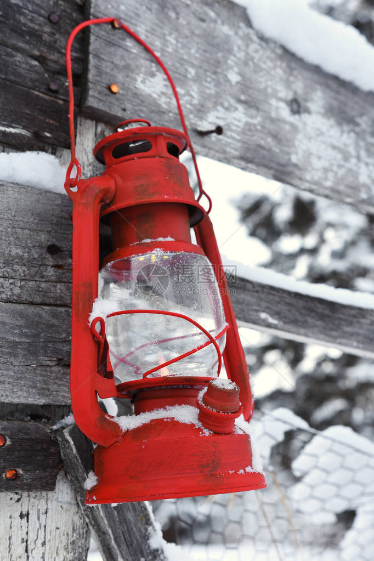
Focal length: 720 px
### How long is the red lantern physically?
~343 millimeters

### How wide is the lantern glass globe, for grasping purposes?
~85 millimeters

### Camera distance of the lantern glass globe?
~522 millimeters

